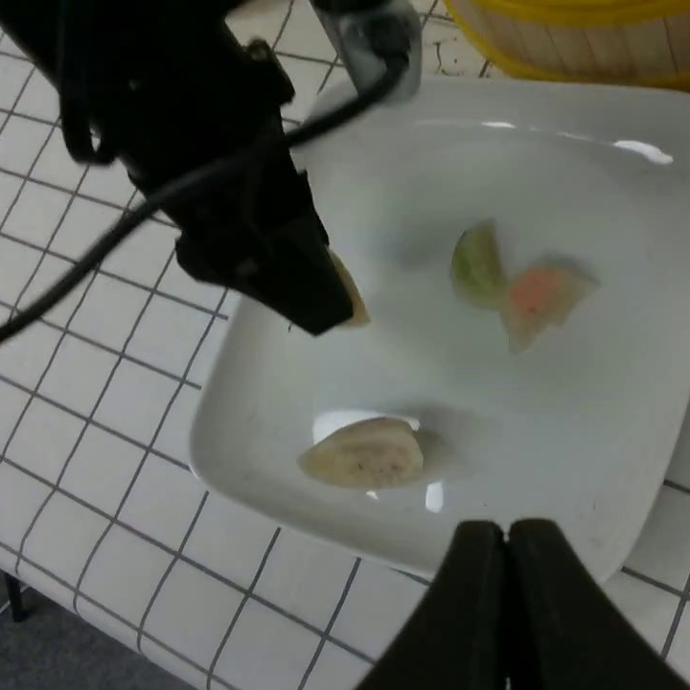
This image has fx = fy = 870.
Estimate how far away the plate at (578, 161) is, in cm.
41.2
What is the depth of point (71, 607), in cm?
45.0
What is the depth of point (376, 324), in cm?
43.7
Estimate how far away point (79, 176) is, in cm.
56.3
